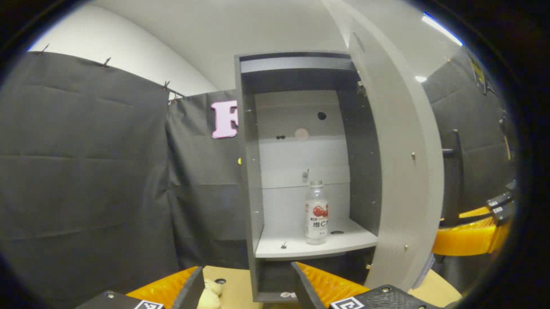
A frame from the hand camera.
Input: how far away is the spot at (252, 274) from the camera in this shot
Output: 42.6 cm
Input: Distance from camera: which is greater, the spot at (368, 268) or the spot at (105, 149)?
Output: the spot at (105, 149)
Input: How much distance separates the camera from the spot at (115, 263)?
Output: 48.2 cm
Input: What is the depth value of the spot at (241, 262)?
Output: 97.6 cm
Input: how far away is the spot at (241, 82) from the camera in this shot
Output: 49.0 cm
Input: How much distance separates the camera from the spot at (190, 216)?
Output: 101.9 cm
Input: Could you work out the distance between the spot at (252, 274) and the spot at (241, 82)?
Output: 65.6 cm
Input: distance from the spot at (105, 149) to the spot at (241, 262)?
Output: 114.8 cm
